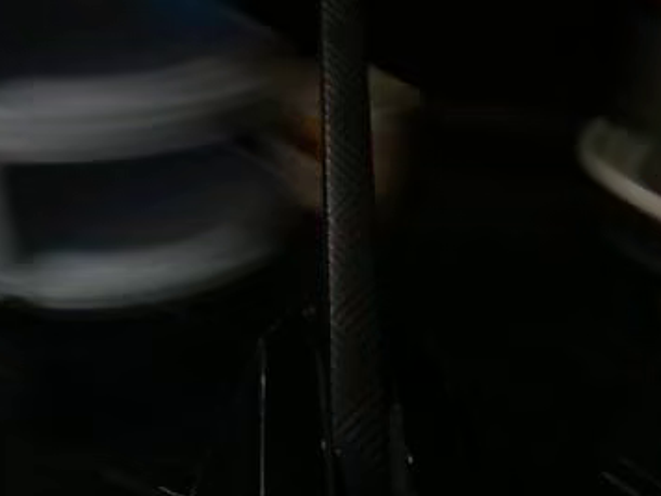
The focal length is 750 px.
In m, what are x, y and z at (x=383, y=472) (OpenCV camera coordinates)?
(0.005, 0.022, 0.075)

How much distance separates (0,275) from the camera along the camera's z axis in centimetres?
41.2

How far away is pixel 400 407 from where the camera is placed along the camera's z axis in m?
0.08

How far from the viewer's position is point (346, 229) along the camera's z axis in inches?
3.41

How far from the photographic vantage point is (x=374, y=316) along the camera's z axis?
0.08 meters

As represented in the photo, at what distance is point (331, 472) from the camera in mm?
74

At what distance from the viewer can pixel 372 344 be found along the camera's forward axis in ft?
0.27

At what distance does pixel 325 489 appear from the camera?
0.238 feet

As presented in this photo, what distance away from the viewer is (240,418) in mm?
82
